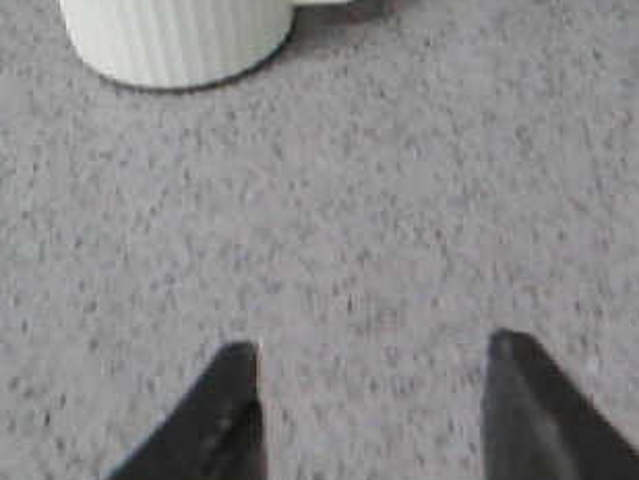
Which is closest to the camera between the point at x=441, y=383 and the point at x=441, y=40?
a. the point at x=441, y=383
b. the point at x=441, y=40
a. the point at x=441, y=383
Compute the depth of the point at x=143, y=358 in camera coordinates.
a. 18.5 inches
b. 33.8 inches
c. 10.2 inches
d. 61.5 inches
c. 10.2 inches
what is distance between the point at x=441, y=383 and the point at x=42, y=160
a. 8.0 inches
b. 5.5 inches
b. 5.5 inches
